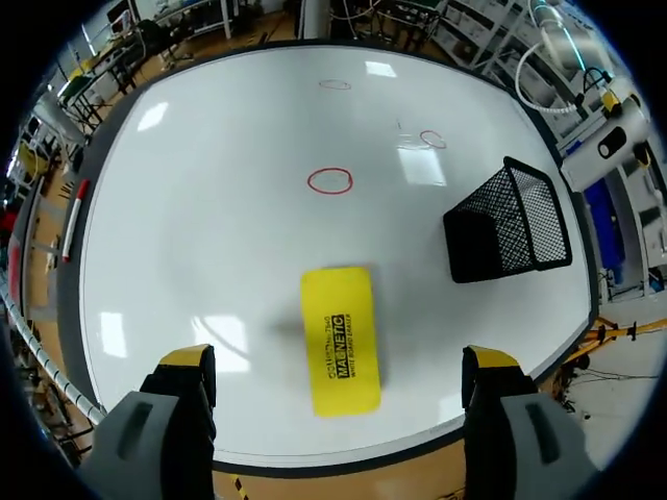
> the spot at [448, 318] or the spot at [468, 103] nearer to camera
spot at [448, 318]
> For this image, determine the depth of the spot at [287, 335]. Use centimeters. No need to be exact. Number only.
16
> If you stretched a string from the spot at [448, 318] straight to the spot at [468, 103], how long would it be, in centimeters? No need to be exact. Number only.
36
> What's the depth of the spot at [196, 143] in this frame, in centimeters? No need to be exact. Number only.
19
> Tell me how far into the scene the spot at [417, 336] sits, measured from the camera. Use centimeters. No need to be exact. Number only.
17
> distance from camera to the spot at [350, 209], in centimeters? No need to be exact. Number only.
19
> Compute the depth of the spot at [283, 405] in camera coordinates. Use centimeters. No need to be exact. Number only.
15
